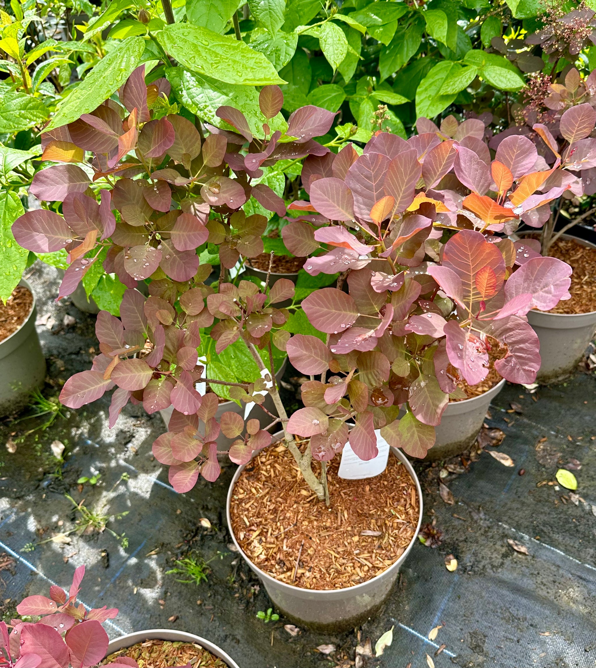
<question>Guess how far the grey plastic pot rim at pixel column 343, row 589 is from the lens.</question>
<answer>Around 41.2 in</answer>
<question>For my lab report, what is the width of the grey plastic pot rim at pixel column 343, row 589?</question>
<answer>Around 10.2 in</answer>
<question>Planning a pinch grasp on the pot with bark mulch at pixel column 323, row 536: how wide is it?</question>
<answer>Around 10.1 in</answer>
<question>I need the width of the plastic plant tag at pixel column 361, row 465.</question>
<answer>Around 2.5 in</answer>
